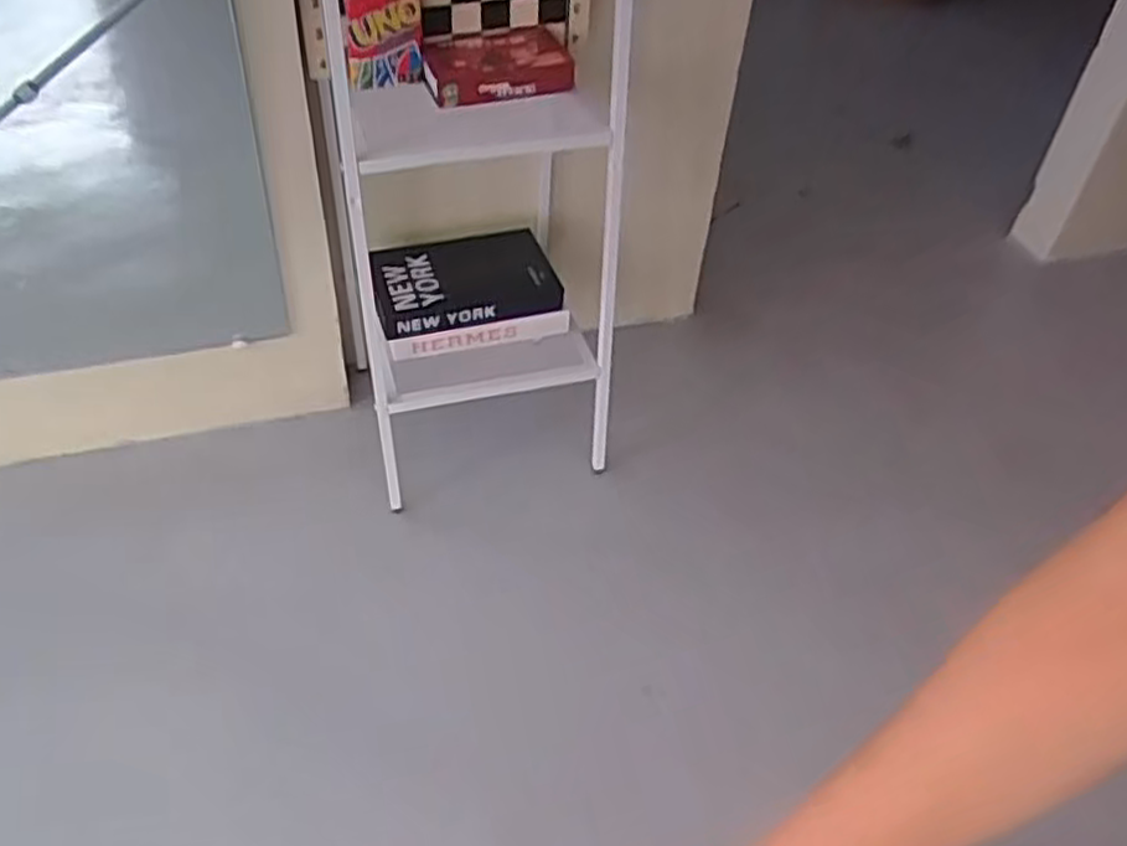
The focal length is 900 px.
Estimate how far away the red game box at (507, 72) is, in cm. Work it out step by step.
Endpoints: (424, 78), (572, 57)
Actual size ≈ 19.8 cm
Apparent size = √((572 − 424)² + (78 − 57)²) = 149 px
Distance = focal length × actual size ÷ apparent size = 900 × 19.8 ÷ 149 = 119.6 cm
